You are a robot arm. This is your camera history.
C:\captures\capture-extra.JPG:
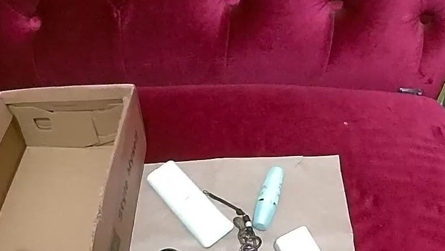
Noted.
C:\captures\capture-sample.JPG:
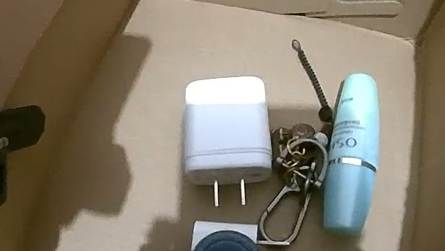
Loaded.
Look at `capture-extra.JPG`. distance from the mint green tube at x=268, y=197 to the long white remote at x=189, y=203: 10.1 cm.
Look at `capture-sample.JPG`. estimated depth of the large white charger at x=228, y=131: 17.3 cm.
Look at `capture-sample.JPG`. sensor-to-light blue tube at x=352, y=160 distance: 16.6 cm.
